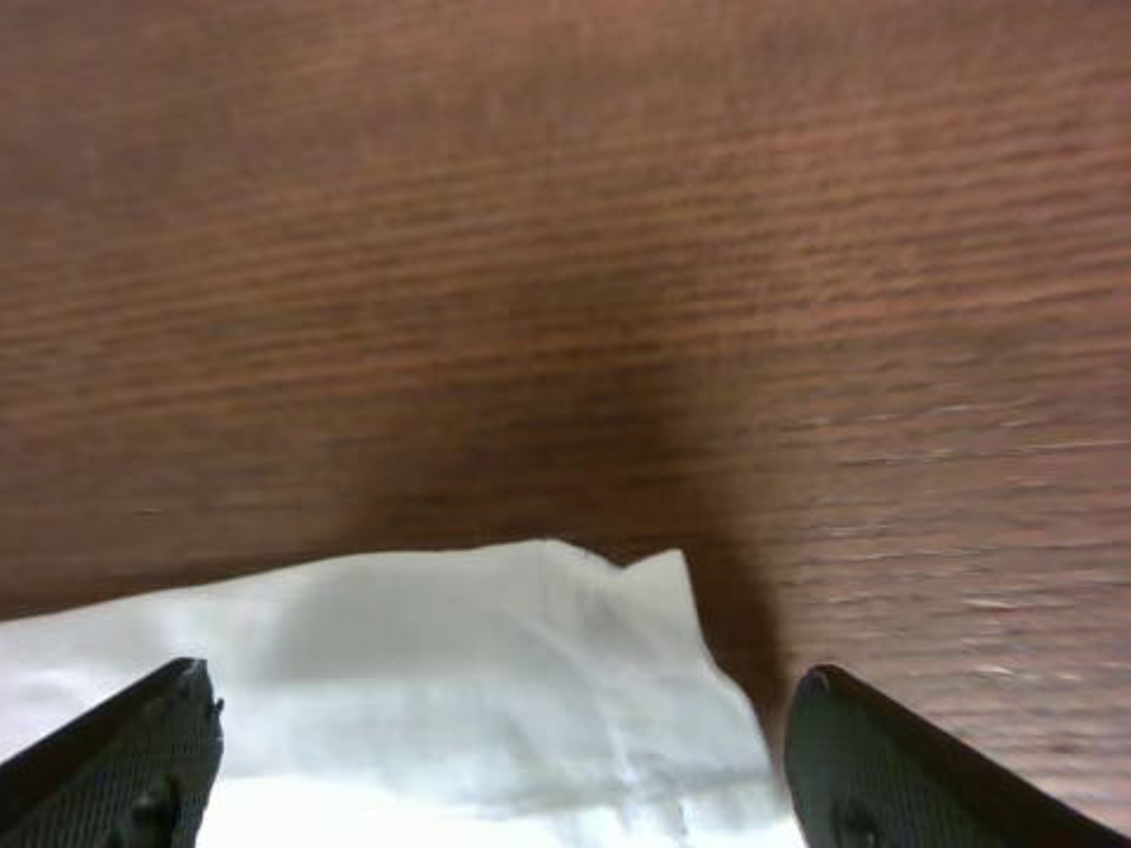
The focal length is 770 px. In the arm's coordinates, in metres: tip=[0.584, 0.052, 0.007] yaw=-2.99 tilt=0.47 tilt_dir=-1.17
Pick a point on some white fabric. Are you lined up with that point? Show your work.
White fabric: at (479, 696)
Where the gripper would land: (516, 663)
Error right in the picture: about -0.006 m
Error up in the picture: about -0.005 m
Picture right, in the arm's axes = (cos(yaw), sin(yaw)) = (cos(-2.99), sin(-2.99)) = (-0.989, -0.151)
Picture up, in the arm's axes = (-sin(yaw), cos(yaw)) = (0.151, -0.989)
Move = error right * picture right + error up * picture up = -0.006 * (-0.989, -0.151) + (-0.005) * (0.151, -0.989) = (0.005, 0.006) m
Target = tip + move = (0.584, 0.052) + (0.005, 0.006) = (0.589, 0.058) m
Length of the move = sqrt(0.005^2 + 0.006^2) = 0.008 m
Lined up (within 0.02 m)? 0.008 < 0.02, so yes
